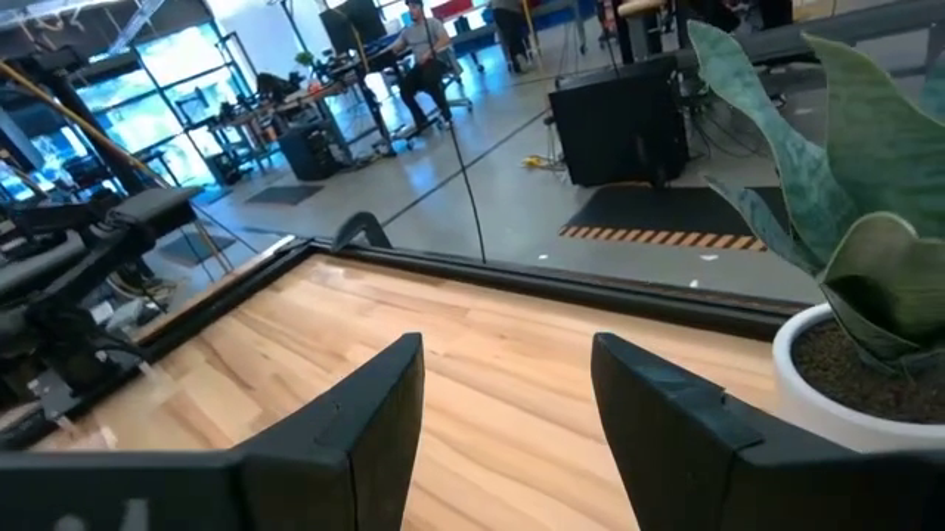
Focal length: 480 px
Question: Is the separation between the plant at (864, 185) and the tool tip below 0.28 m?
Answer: Yes

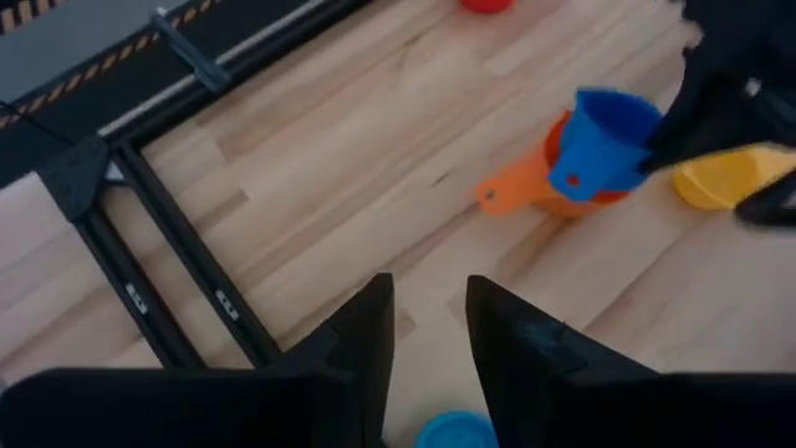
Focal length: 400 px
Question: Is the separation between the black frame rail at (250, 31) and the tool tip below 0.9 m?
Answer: Yes

